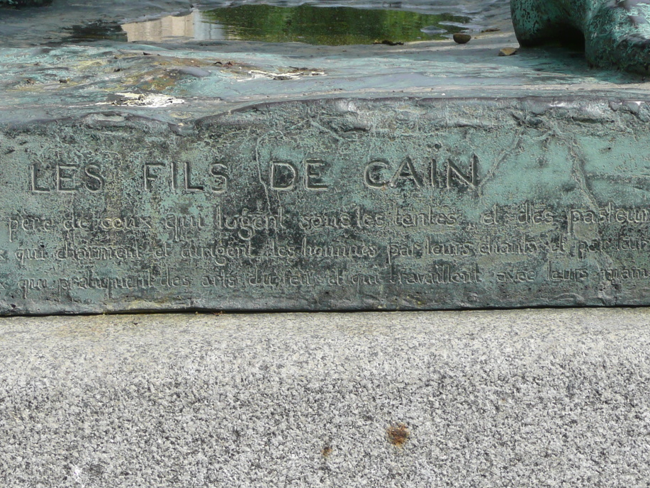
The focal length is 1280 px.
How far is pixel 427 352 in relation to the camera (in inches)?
69.3

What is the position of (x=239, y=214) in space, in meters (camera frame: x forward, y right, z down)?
(1.81, -0.12, -0.04)

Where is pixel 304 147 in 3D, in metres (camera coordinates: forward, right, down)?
(1.79, -0.03, -0.14)

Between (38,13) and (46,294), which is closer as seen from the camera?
(46,294)

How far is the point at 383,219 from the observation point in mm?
1820

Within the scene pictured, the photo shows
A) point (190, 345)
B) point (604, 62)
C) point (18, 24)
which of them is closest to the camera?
point (190, 345)

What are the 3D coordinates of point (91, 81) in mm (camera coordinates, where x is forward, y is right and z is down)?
(2050, -379, -264)

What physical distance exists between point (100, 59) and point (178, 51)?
174 mm

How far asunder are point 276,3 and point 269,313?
5.80 ft

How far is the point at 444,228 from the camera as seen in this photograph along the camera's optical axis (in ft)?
6.00

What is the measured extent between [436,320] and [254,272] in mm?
271

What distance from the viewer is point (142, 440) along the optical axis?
5.68 feet

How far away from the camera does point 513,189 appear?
1824 millimetres

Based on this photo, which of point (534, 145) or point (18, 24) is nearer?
point (534, 145)

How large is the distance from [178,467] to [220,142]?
1.49ft

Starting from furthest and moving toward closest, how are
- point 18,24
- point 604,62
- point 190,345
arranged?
point 18,24
point 604,62
point 190,345

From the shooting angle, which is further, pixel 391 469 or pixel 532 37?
pixel 532 37

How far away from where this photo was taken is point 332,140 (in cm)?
179

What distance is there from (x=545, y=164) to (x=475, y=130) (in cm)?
11

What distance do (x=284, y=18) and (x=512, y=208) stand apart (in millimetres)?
1458

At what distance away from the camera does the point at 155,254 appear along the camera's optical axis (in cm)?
181

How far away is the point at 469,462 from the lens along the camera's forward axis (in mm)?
1777

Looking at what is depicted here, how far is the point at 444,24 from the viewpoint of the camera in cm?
299
